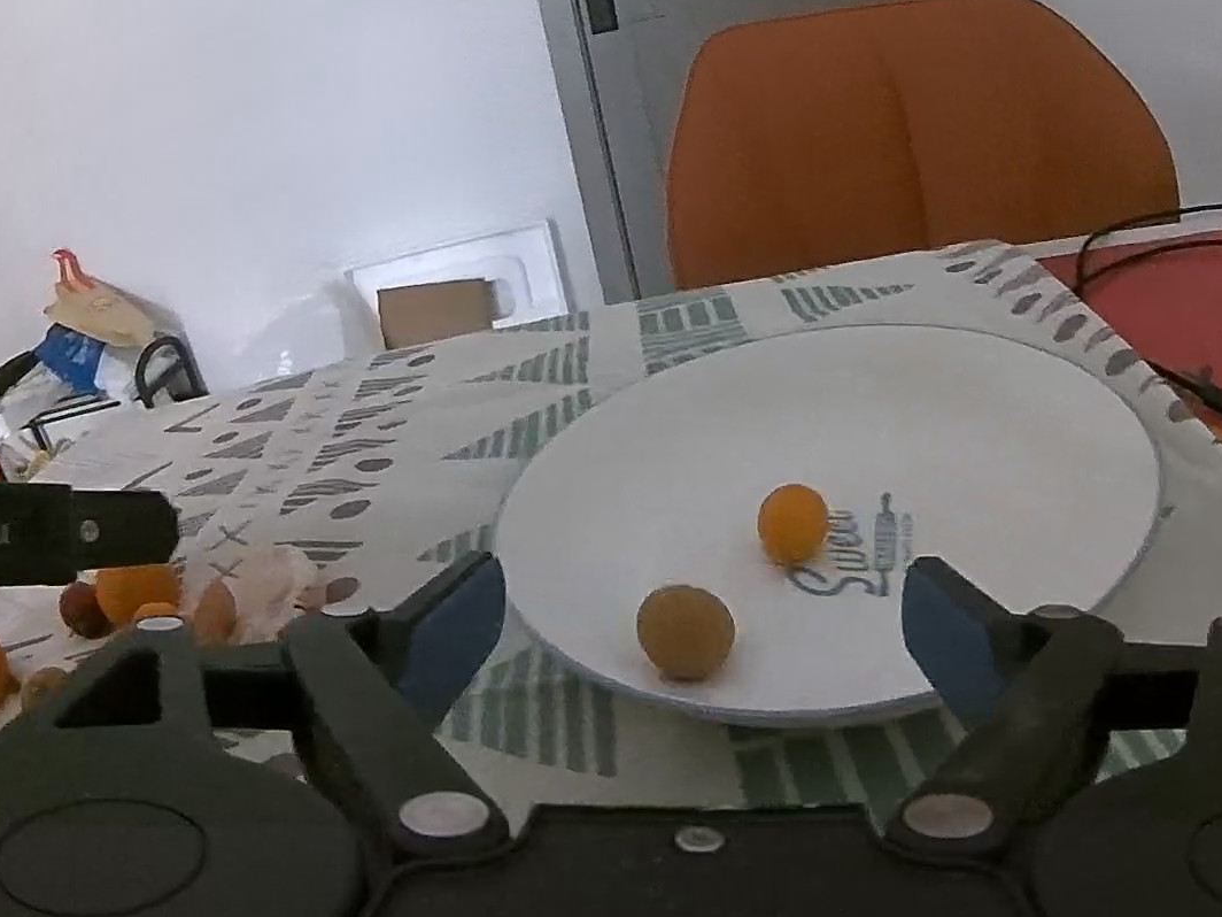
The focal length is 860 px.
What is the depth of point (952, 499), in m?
0.286
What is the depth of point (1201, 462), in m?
0.256
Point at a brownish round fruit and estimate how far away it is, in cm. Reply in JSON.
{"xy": [687, 630], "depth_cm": 22.2}
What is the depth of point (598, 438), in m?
0.321
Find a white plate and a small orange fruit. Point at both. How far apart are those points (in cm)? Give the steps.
White plate: at (1020, 432), depth ≈ 28.9 cm
Small orange fruit: at (793, 521), depth ≈ 27.1 cm
Difference across the image ≈ 8.8 cm
Depth difference = 28.9 - 27.1 = 1.8 cm
Total distance = √(difference across the image² + depth difference²) = √(8.8² + 1.8²) = 9.0 cm
